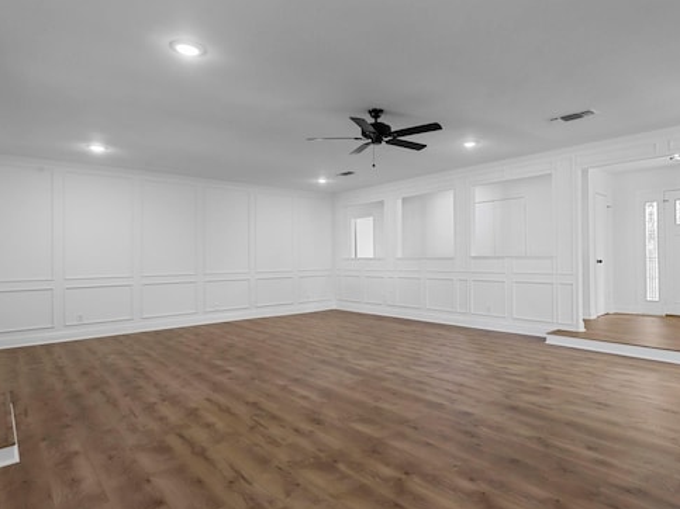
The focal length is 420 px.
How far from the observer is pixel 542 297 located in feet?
19.7

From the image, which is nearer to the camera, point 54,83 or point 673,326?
point 54,83

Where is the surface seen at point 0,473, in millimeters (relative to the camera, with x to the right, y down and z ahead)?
(-1895, 1234, 2599)

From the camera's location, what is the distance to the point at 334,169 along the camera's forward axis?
706 centimetres

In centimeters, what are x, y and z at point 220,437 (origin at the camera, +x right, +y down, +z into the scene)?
(-78, 122, 292)

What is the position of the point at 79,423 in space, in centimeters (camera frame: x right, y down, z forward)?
(-188, 124, 330)

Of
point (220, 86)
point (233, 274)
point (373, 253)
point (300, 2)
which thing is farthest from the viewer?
point (373, 253)

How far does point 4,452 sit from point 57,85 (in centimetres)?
278

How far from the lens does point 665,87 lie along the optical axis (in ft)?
11.3

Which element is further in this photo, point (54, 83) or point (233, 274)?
point (233, 274)

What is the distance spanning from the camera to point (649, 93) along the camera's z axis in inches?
141

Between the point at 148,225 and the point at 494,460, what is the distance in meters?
6.72

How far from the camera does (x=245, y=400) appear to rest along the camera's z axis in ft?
12.0

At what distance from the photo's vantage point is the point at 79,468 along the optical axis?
259 cm

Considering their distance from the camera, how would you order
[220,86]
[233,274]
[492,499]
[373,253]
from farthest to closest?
[373,253] > [233,274] > [220,86] > [492,499]

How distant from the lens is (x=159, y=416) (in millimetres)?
3363

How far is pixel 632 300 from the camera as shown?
700 centimetres

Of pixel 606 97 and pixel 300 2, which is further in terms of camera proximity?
pixel 606 97

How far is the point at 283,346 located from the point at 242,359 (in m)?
0.75

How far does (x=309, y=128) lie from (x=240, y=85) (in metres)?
1.26

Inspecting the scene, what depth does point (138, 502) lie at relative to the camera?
2.19 m

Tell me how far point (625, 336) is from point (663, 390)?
1.80 meters

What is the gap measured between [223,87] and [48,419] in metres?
2.92
